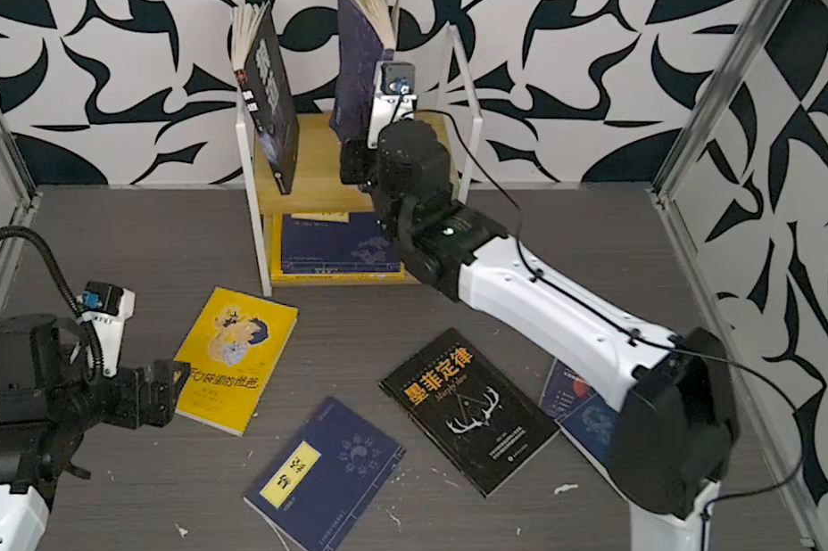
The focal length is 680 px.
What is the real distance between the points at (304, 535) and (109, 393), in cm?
33.0
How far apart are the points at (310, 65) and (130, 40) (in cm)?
28.3
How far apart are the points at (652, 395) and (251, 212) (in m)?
0.571
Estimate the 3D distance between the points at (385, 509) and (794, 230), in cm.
69.7
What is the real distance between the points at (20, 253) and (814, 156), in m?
1.239
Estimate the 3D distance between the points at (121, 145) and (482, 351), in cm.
71.9
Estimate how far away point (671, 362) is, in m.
0.520
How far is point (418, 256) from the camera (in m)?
0.643
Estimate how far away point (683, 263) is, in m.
1.192
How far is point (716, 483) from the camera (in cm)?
55.3
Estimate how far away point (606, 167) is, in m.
1.248
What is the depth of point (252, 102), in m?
0.822
